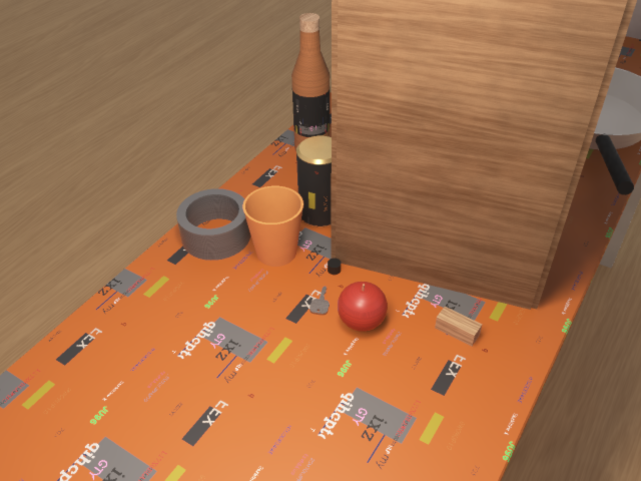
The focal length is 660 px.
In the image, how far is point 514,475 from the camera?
1.35 m

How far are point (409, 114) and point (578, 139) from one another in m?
0.18

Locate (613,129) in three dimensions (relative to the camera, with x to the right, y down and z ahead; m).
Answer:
(0.505, -0.191, 1.149)

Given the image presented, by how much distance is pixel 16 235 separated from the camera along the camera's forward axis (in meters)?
1.90

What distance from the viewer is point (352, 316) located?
79.8 cm

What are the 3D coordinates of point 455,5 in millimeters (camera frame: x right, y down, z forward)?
(129, -224, 633)

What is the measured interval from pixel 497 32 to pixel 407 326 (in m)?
0.37

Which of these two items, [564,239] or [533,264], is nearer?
[533,264]

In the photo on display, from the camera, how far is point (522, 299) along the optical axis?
2.785 feet

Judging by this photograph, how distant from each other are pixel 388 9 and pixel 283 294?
1.285 ft

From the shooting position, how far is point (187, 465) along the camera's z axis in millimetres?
698

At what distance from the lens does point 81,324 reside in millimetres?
843

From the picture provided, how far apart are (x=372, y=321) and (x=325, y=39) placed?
2204mm

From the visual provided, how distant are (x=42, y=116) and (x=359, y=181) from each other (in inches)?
75.59

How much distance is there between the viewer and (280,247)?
88.6cm

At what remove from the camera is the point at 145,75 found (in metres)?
2.58

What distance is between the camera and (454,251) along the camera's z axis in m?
0.83

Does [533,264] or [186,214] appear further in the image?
[186,214]

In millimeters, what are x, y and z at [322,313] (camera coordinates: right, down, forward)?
(2, 94, 849)

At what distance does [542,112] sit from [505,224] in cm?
15.5

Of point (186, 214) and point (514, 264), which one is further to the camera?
point (186, 214)
